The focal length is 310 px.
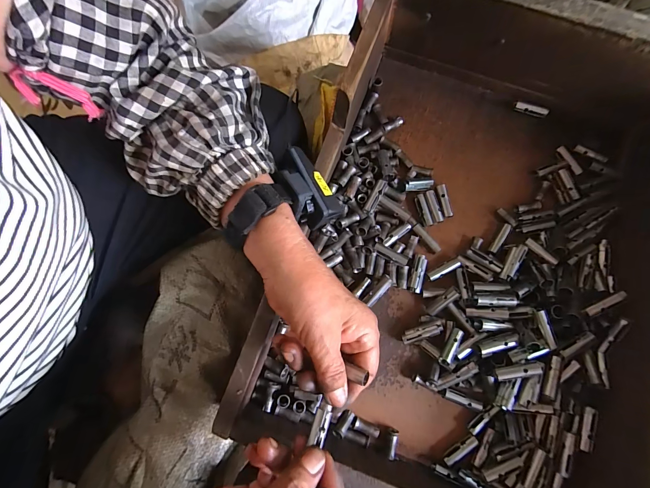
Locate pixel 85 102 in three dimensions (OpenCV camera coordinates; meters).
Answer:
(-0.176, -0.104, 0.229)

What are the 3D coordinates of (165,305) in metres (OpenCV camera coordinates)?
(-0.172, 0.066, 0.335)

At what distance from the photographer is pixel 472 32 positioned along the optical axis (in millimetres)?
316

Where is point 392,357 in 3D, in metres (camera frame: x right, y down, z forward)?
(0.070, 0.117, 0.320)

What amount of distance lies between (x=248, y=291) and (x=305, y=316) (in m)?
0.143

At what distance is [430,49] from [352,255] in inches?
9.93

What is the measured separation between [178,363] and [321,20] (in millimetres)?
607

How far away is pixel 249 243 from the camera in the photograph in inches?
9.78

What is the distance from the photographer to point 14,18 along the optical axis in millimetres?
179

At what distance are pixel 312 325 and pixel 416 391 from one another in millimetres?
170

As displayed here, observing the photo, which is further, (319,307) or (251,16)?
(251,16)

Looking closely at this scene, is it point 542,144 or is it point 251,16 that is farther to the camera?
point 251,16

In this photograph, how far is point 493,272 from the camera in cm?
31.5

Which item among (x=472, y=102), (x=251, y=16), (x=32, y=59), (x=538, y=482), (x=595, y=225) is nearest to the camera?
(x=32, y=59)

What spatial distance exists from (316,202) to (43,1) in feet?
0.677

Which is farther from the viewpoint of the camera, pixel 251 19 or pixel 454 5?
pixel 251 19

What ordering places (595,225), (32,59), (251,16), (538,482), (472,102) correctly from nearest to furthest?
(32,59) < (538,482) < (595,225) < (472,102) < (251,16)

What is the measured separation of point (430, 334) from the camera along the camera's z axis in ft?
1.007

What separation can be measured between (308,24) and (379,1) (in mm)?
313

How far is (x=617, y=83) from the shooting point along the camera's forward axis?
0.311 meters

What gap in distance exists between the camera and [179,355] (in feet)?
1.059

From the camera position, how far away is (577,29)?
0.278 meters

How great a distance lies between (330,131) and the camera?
1.033 feet
